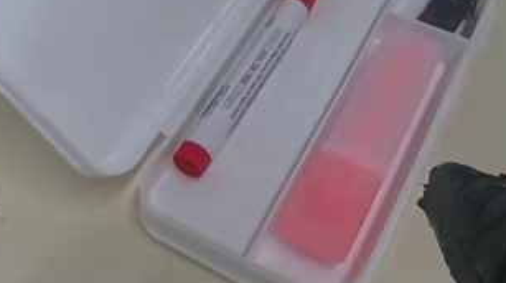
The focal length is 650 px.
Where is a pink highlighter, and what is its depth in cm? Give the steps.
Position in the image: (327, 208)
Edges: (326, 125), (394, 158)
Size in pixels = √((394 − 326)² + (158 − 125)²) = 76 px
Actual size ≈ 2.7 cm
Depth = focal length × actual size ÷ size in pixels = 650 × 2.7 ÷ 76 = 23.1 cm
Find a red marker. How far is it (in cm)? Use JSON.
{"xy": [256, 64], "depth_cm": 26.2}
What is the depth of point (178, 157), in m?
0.24
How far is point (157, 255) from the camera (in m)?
0.23
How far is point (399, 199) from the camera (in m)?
0.24
